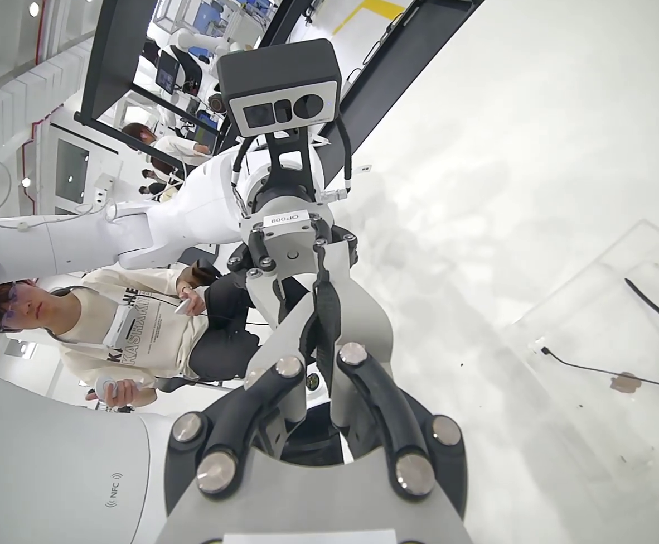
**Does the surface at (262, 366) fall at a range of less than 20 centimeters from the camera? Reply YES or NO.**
YES

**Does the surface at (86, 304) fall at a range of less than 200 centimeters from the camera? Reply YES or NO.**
YES

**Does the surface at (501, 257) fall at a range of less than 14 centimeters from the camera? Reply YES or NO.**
NO

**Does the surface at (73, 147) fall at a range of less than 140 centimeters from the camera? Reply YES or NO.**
NO

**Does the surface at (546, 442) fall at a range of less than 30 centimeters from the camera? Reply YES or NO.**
YES

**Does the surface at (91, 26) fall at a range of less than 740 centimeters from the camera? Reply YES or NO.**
YES

